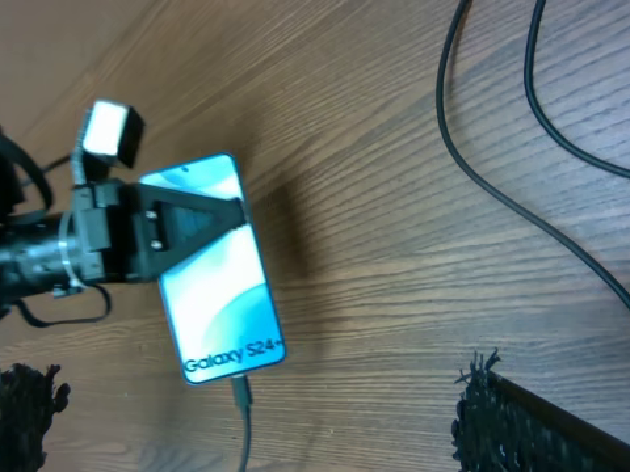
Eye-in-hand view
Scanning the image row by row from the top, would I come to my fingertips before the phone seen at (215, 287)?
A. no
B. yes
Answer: A
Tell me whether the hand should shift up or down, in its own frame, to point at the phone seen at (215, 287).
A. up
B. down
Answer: B
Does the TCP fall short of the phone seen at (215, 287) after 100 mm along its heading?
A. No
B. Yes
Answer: B
